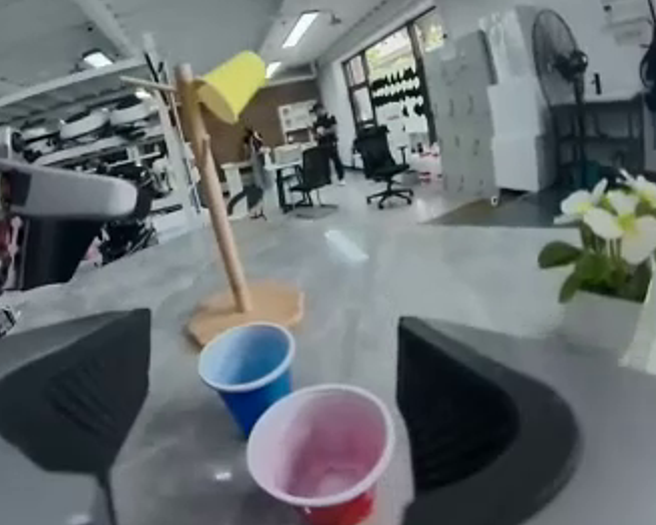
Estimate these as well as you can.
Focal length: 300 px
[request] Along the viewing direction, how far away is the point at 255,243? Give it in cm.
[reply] 67.5 cm
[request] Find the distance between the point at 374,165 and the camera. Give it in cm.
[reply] 402.3 cm
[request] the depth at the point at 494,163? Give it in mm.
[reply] 2788 mm
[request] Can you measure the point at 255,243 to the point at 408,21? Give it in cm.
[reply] 478.1 cm
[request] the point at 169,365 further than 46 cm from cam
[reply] no
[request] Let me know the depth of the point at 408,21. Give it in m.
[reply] 3.588 m
